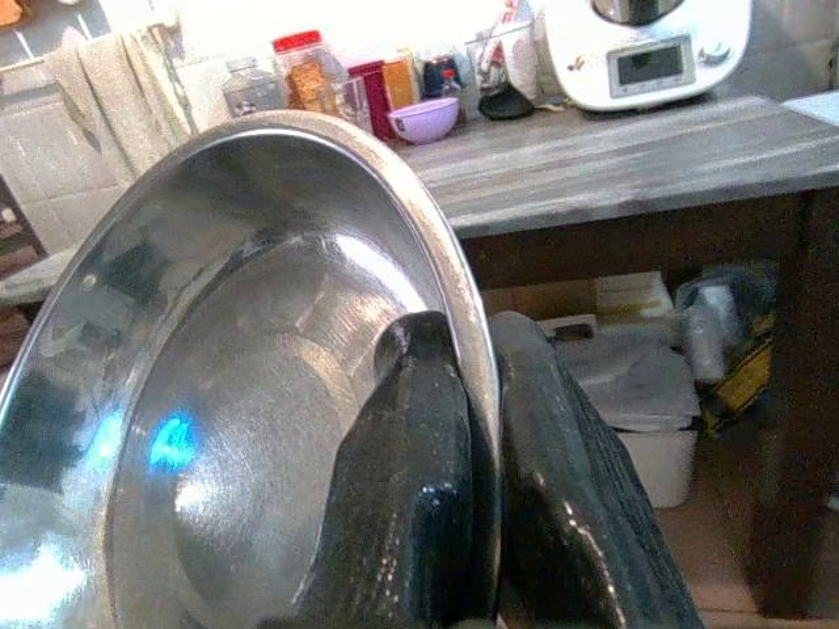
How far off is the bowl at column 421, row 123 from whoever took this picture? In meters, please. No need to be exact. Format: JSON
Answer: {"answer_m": 0.95}
